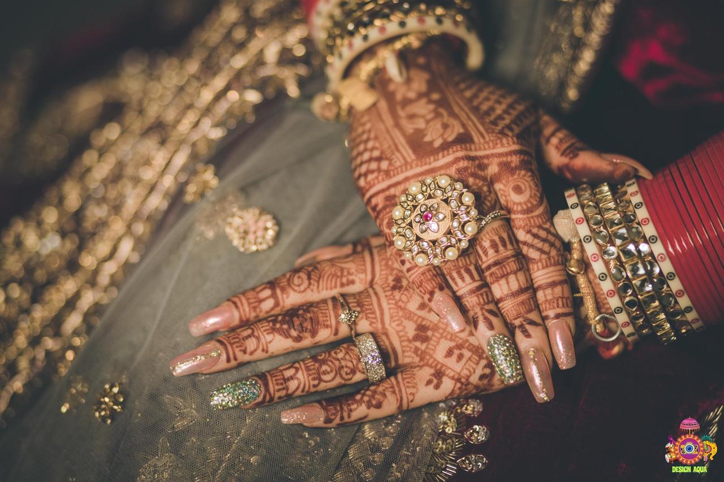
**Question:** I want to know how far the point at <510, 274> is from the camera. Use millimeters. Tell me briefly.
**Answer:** Estimated at 224 mm.

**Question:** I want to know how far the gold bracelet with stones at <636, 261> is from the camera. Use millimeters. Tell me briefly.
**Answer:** Estimated at 218 mm.

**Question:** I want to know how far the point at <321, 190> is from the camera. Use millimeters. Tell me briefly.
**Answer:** Estimated at 298 mm.

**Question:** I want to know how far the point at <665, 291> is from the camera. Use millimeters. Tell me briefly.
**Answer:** Estimated at 219 mm.

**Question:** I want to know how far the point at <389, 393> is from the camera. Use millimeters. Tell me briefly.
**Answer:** Estimated at 231 mm.

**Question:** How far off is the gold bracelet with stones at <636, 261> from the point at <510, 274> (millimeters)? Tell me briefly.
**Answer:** Around 49 mm, point to point.

